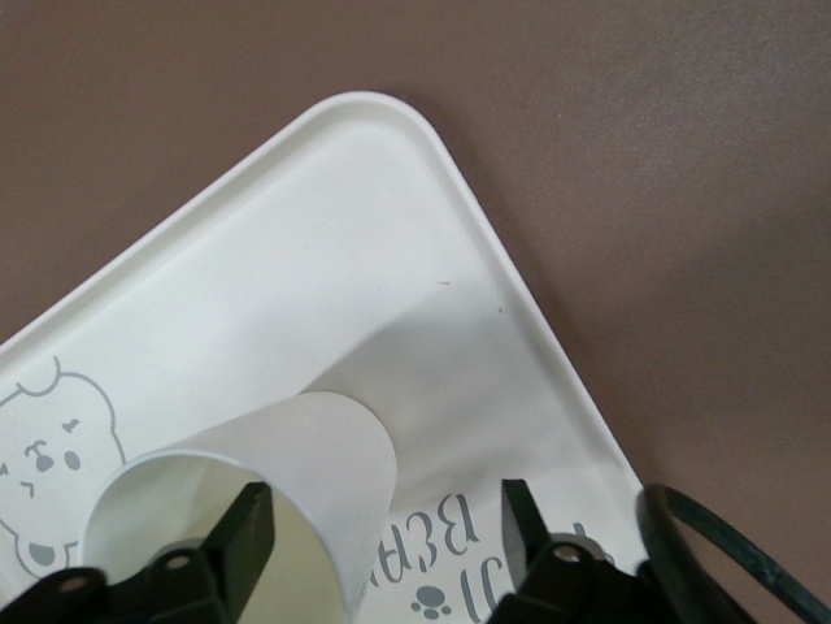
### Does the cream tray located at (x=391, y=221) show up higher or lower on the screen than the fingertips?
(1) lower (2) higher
2

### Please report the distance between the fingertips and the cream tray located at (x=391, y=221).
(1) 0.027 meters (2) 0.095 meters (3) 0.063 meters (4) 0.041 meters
2

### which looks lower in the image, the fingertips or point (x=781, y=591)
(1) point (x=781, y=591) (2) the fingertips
1

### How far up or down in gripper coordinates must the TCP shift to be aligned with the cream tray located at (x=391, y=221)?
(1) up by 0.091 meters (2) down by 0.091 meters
1

